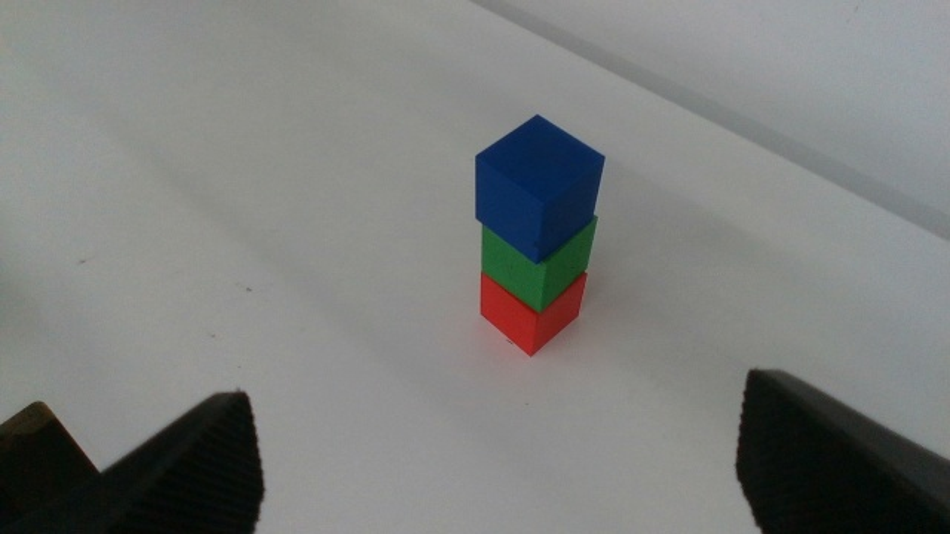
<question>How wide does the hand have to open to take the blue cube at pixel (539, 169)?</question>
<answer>roughly 72 mm</answer>
